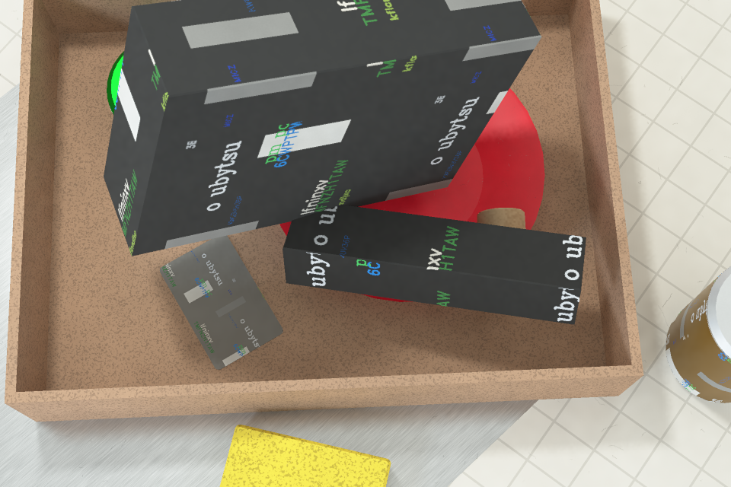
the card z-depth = 81.9 cm.
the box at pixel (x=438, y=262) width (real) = 5.6 cm.
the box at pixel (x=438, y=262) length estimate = 18.9 cm.
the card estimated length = 8.6 cm.
